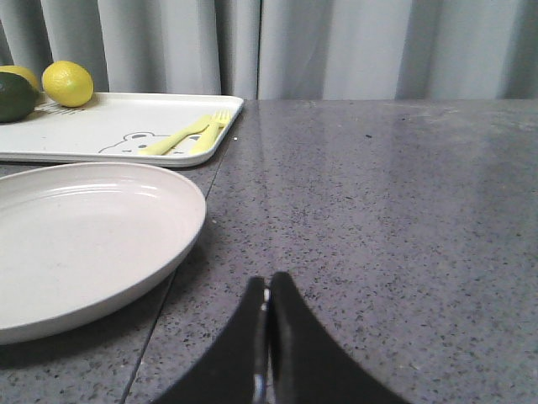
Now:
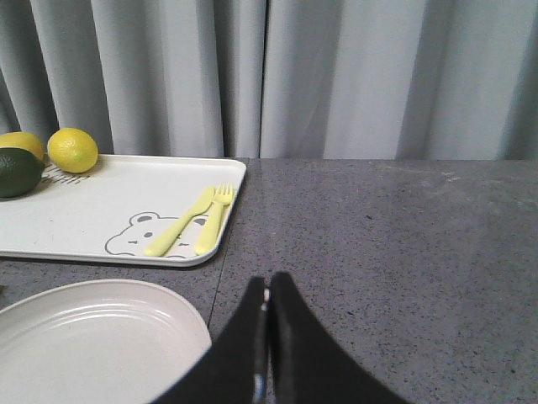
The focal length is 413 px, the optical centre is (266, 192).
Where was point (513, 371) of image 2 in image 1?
[519, 235]
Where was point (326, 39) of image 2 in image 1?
out of view
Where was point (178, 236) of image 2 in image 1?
[173, 147]
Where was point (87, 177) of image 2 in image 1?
[82, 110]
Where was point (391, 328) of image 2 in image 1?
[391, 207]
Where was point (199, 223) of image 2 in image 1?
[194, 139]
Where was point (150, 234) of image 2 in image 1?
[145, 146]
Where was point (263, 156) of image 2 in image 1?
[261, 98]
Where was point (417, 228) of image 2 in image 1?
[417, 143]
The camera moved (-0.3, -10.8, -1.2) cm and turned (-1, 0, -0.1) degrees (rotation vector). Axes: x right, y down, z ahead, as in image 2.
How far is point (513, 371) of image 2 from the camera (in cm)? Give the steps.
In image 1: (519, 235)
Lens distortion: small
Without the rotation = (519, 235) rotated by (1, 0, 0.1) degrees = (519, 228)
Parallax in y = 228 - 371 = -143 px
Pixels from centre = 228 - 192 = 36 px
Depth = (focal length * move down - pixels from centre * move ahead) / parallax = (413 * (-10.8) - 36 * (-1.2)) / (-143) = (-4460.4 - (-43.2)) / (-143) = -4417.2 / (-143) = 30.9 cm
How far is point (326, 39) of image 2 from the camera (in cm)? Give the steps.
In image 1: out of view, so can't triangulate
Depth by eye: about 63.3 cm
